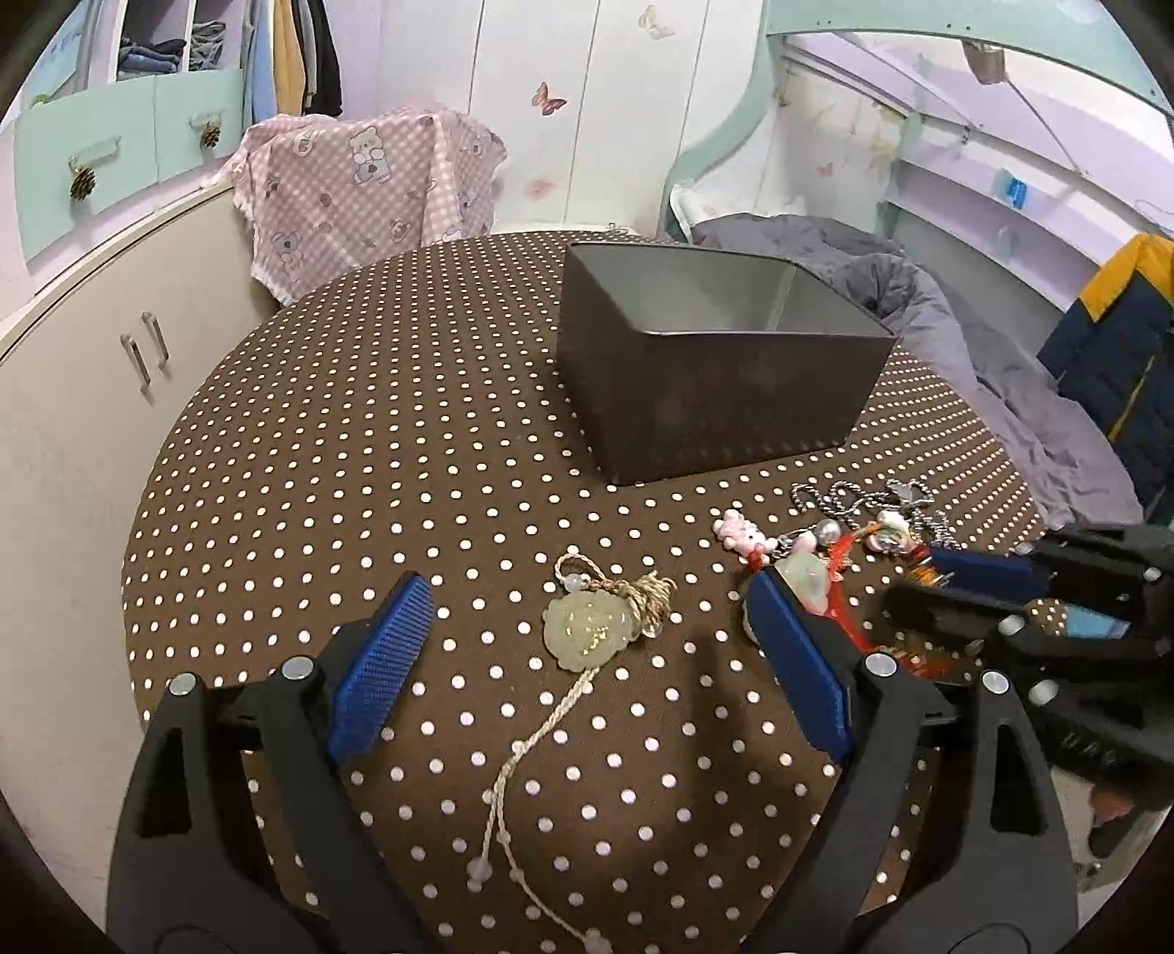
Estimate the pale jade pendant @ (588,627)'s real width, not how big it looks in the image.
1. 28mm
2. 52mm
3. 15mm
4. 99mm
1.
ok so the dark grey box @ (695,359) and the grey quilt @ (919,319), which one is further away from the camera in this shot
1. the grey quilt
2. the dark grey box
1.
Based on this photo, what's the distance between the pale jade pendant @ (588,627) and the dark grey box @ (695,359)?
1. 179mm
2. 699mm
3. 354mm
4. 90mm
4.
